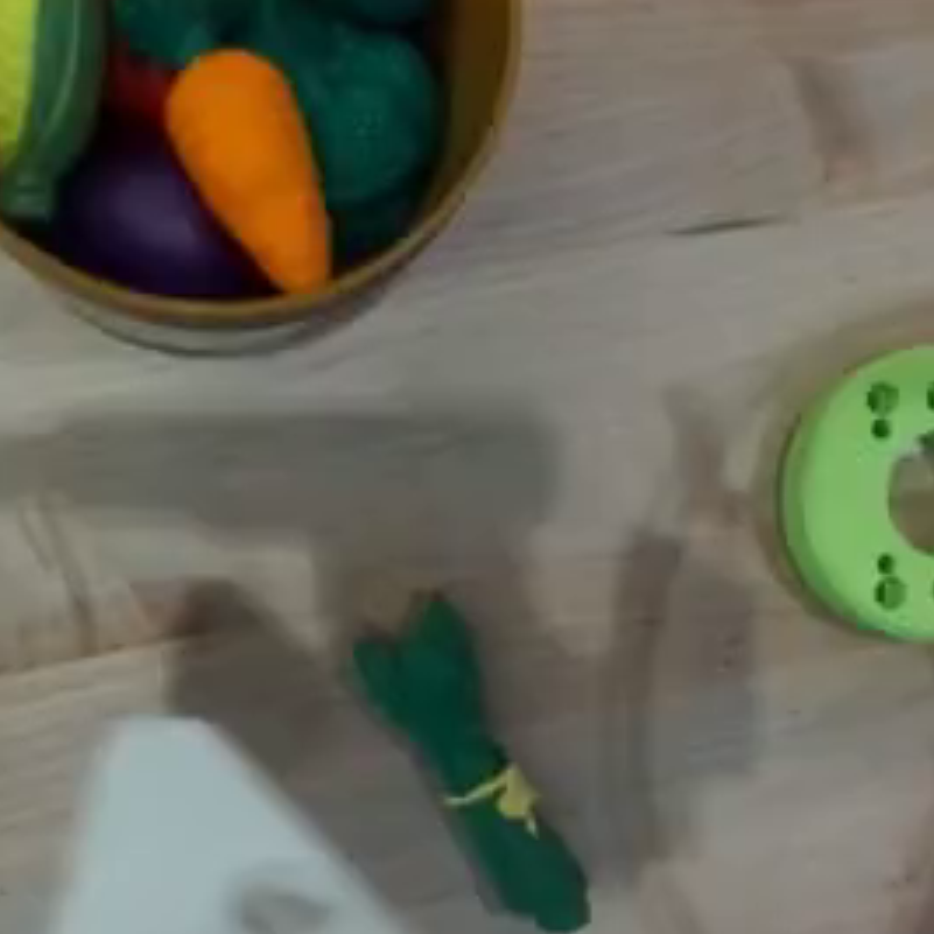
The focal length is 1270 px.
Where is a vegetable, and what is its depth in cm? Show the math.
Position in the image: (473, 771)
Opposite edges: (399, 627), (552, 933)
Size in pixels = √((552 - 399)² + (933 - 627)²) = 342 px
Actual size ≈ 10.3 cm
Distance = focal length × actual size / size in pixels = 1270 × 10.3 / 342 = 38.2 cm
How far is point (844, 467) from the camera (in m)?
0.391
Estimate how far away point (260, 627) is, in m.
0.377
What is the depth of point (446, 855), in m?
0.380
